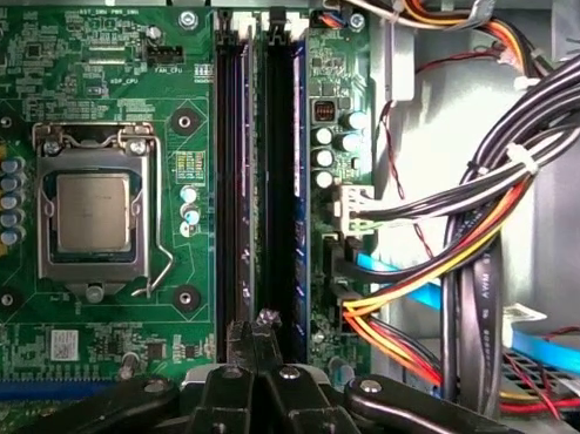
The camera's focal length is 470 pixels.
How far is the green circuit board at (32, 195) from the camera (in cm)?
20.0
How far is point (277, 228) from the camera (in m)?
0.196
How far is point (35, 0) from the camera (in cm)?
20.4
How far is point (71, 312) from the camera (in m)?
0.197
